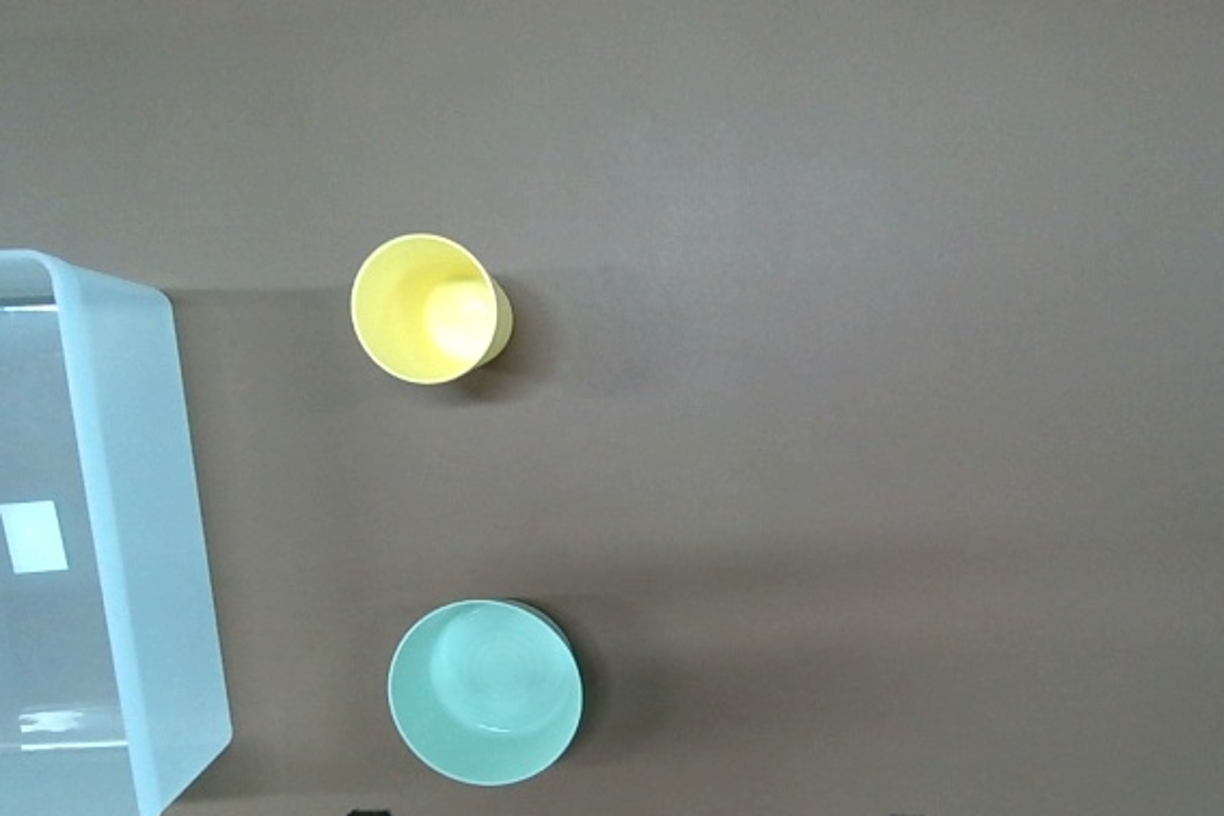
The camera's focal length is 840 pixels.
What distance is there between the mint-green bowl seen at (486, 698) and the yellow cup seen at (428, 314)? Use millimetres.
It's about 256 mm.
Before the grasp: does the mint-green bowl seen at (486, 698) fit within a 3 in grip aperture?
No.
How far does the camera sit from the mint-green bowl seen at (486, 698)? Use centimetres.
Approximately 56.8 cm.
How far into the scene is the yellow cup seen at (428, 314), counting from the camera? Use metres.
0.516 m.
